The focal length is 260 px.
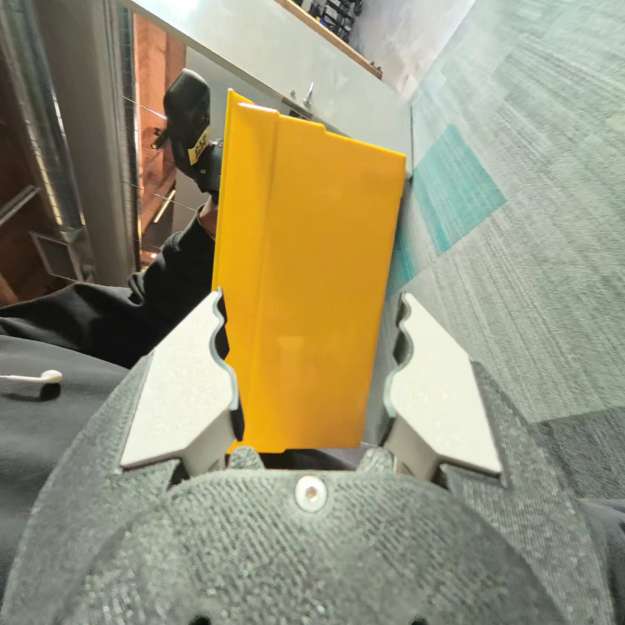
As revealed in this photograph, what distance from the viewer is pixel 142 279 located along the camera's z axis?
450mm

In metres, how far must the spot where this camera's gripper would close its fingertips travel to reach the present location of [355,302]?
0.028

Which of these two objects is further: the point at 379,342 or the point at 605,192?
the point at 379,342

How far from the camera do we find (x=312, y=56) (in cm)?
184.1

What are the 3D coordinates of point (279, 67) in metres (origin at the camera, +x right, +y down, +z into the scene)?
(-0.209, -1.535, 1.643)

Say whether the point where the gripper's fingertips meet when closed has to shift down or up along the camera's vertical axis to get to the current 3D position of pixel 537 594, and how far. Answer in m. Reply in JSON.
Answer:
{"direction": "down", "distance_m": 0.056}

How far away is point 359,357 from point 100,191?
407.6 cm

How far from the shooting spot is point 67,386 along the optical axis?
0.903ft

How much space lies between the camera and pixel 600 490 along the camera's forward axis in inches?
27.93

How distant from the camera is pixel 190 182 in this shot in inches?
118.70

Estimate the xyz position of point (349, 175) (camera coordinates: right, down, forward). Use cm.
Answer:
(2.0, -7.6, 14.5)

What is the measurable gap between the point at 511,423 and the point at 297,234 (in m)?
0.122

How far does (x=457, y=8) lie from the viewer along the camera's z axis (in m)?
2.109

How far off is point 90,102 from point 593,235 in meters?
3.753

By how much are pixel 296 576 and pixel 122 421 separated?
0.178 feet

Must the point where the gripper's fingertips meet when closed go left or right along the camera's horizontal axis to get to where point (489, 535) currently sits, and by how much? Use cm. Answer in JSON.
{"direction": "right", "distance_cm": 3.0}

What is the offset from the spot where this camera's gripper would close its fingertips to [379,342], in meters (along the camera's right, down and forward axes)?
(0.451, 0.221, 1.623)

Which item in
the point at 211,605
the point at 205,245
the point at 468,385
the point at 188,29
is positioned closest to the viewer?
the point at 211,605

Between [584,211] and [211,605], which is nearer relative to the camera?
[211,605]

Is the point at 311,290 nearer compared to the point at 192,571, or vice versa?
the point at 192,571

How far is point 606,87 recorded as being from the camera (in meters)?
0.979

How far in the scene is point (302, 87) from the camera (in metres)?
1.687

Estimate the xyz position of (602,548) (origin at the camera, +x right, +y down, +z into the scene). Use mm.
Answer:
(227, 184, 205)

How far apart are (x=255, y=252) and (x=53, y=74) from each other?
11.906 feet

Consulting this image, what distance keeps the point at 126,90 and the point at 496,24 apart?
3635 millimetres

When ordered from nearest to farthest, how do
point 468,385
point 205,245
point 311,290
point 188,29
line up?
1. point 468,385
2. point 311,290
3. point 205,245
4. point 188,29

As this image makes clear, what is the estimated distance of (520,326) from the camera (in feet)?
3.303
